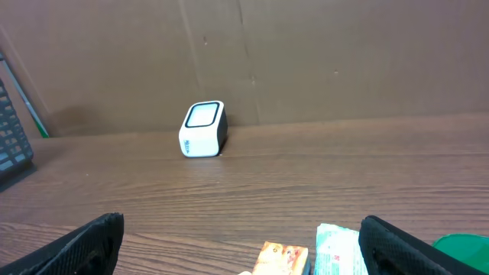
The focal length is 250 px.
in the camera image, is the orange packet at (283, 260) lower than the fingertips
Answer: Yes.
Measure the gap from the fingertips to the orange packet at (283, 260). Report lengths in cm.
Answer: Roughly 19.3 cm.
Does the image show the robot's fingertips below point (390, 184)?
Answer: Yes.
